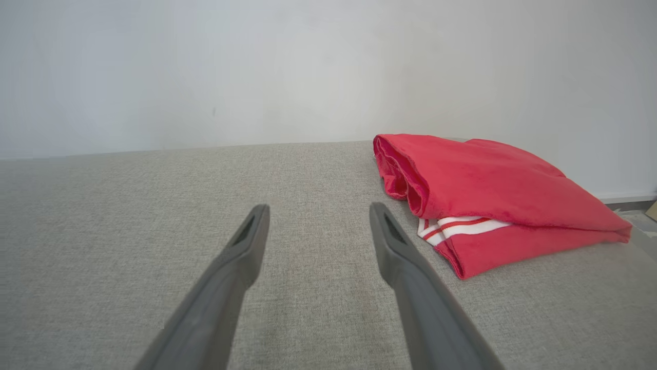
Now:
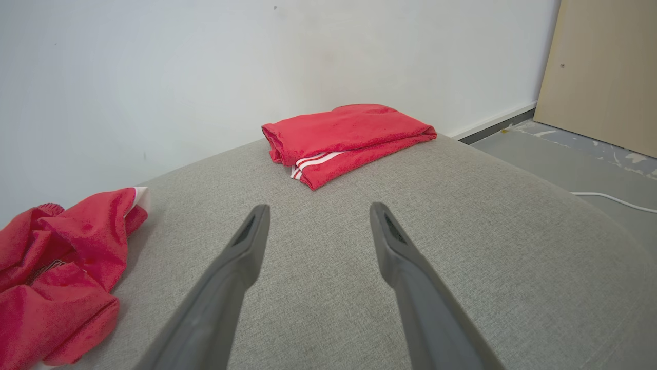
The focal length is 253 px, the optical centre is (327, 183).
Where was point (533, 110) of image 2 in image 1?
[649, 202]
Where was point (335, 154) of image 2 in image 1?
[496, 225]
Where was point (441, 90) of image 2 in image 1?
[566, 147]
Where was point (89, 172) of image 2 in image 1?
[150, 112]
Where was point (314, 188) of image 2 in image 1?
[464, 276]
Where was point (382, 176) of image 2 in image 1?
[570, 293]
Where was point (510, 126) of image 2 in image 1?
[616, 211]
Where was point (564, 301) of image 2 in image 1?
out of view
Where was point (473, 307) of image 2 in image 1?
out of view
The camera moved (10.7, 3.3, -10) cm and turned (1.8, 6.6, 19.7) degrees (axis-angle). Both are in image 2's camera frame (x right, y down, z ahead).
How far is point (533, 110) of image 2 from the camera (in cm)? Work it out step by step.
Match in image 1: (649, 202)
Lens distortion: too large to triangulate
Depth by eye ~ 95.8 cm
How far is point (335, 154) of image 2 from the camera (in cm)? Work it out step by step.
Match in image 1: (496, 225)
Lens distortion: small
Corrected for the turn = (496, 225) rotated by (-1.8, -6.6, -19.7) degrees = (463, 179)
Parallax in x = 463 - 335 = 128 px
Pixels from centre = 463 - 327 = 136 px
Depth = (focal length * move right - pixels from centre * move ahead) / parallax = (253 * 10.7 - 136 * (-10)) / 128 = (2707.1 - (-1360)) / 128 = 4067.1 / 128 = 31.8 cm
